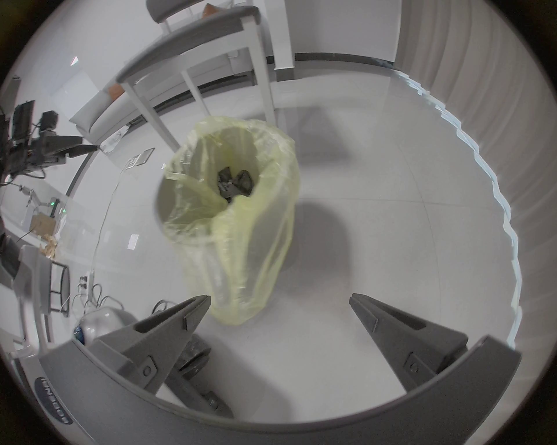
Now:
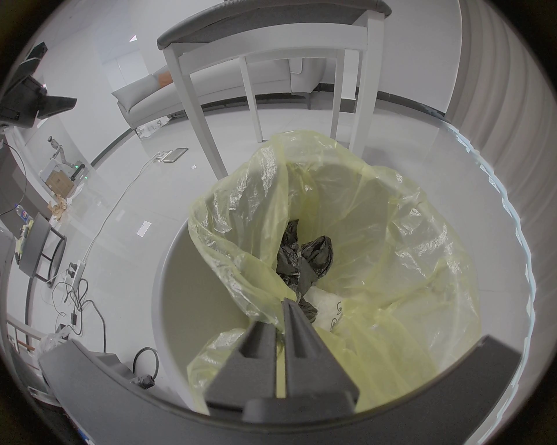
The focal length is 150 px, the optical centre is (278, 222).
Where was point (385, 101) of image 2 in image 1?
[330, 61]
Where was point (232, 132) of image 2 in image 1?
[188, 123]
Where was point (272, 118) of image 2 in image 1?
[221, 101]
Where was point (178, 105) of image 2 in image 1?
[134, 112]
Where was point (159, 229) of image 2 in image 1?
[148, 216]
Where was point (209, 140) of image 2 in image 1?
[168, 135]
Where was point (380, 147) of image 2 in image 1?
[316, 104]
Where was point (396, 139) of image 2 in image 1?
[333, 94]
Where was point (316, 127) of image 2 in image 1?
[259, 101]
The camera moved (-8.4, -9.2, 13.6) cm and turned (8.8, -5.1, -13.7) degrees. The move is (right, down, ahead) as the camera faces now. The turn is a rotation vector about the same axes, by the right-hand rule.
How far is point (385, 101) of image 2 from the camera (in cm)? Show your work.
Same point in image 1: (330, 61)
Lens distortion: too large to triangulate
Depth by eye ≈ 104.3 cm
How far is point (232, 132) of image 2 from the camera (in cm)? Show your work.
Same point in image 1: (188, 123)
Lens distortion: too large to triangulate
Depth by eye ≈ 78.3 cm
